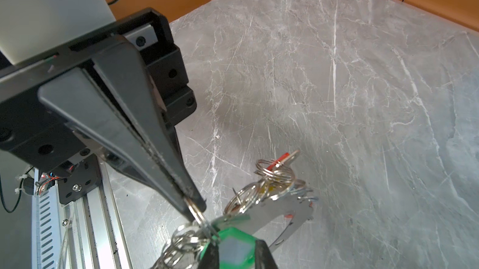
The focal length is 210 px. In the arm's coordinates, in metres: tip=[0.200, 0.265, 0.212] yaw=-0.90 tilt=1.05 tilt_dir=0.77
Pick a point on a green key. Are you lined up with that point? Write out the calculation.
Green key: pixel (236, 253)
Spot straight below the gripper: (238, 252)
Offset right in the image ≈ -0.002 m
Offset up in the image ≈ -0.001 m
Image right, in the arm's axes = (cos(yaw), sin(yaw)) = (cos(-0.90), sin(-0.90)) = (0.622, -0.783)
Image up, in the arm's axes = (-sin(yaw), cos(yaw)) = (0.783, 0.622)
Move = offset right × image right + offset up × image up = -0.002 × (0.622, -0.783) + (-0.001) × (0.783, 0.622) = (-0.002, 0.001) m
Target = tip + move = (0.200, 0.265) + (-0.002, 0.001) = (0.198, 0.266) m
Distance to move = √((-0.002)² + 0.001²) = 0.002 m
Lined up (within 0.02 m)? 0.002 < 0.02, so yes
